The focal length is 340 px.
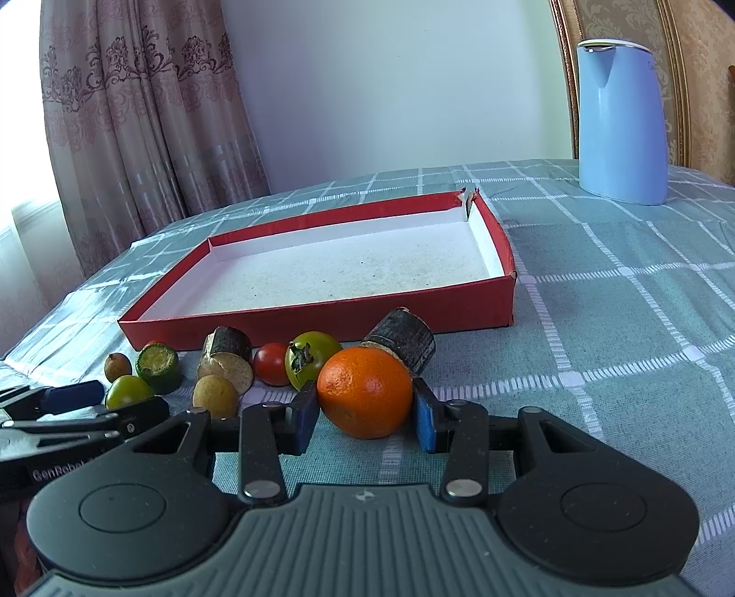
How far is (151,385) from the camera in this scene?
0.193 m

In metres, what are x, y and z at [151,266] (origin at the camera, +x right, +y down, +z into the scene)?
(-0.346, -0.065, 0.487)

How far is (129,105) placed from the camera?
744mm

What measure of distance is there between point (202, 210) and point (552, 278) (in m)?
1.165

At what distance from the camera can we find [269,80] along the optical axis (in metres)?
1.127

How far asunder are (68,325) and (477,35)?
1247mm

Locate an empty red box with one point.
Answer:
(322, 325)

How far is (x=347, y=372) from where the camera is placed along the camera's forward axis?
122mm

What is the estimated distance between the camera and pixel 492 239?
0.845 feet

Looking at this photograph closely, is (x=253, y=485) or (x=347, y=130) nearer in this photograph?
(x=253, y=485)

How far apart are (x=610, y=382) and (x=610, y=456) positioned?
0.362 ft

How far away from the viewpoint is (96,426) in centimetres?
12.0

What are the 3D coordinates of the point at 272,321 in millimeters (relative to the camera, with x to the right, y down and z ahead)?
(-59, 10, 219)

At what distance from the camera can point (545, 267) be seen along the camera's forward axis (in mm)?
249

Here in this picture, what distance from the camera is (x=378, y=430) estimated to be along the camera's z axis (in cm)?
12.2

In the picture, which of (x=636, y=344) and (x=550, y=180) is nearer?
(x=636, y=344)

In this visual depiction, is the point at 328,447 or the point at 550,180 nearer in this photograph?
the point at 328,447

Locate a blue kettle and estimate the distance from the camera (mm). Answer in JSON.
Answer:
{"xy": [620, 120], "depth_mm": 303}

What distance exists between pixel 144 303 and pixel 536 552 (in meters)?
0.346
